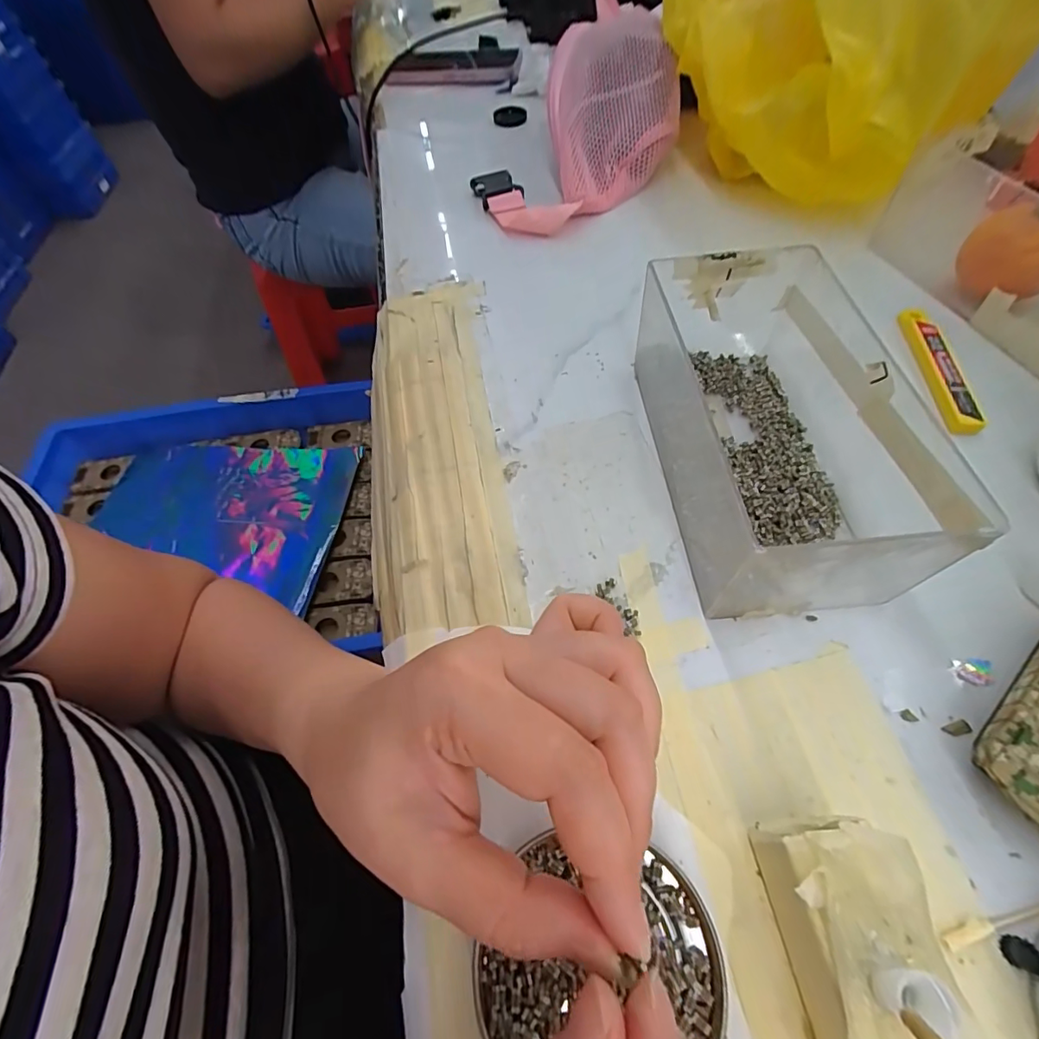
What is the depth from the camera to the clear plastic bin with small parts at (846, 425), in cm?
25.0
